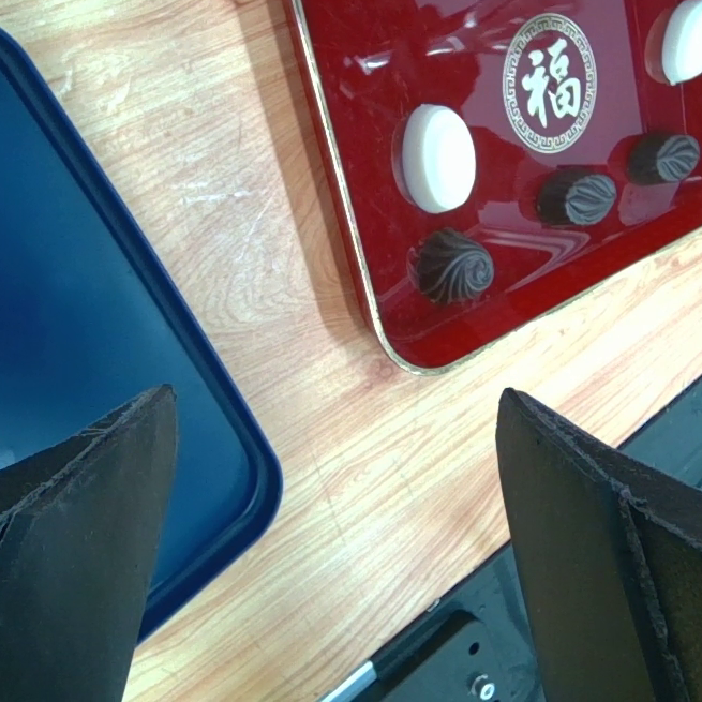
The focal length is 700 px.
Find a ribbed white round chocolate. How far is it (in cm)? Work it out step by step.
Location: (437, 143)
Endpoints: (438, 106), (438, 212)
Span in the image = 212 − 106 = 106 px
Real span ≈ 3.8 cm
Depth = focal length × real span / span in the image = 700 × 3.8 / 106 = 25.1 cm
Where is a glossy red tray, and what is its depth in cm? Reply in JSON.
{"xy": [413, 1], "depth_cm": 24.7}
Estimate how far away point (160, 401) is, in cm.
13.5
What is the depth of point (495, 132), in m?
0.278
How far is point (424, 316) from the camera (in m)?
0.274
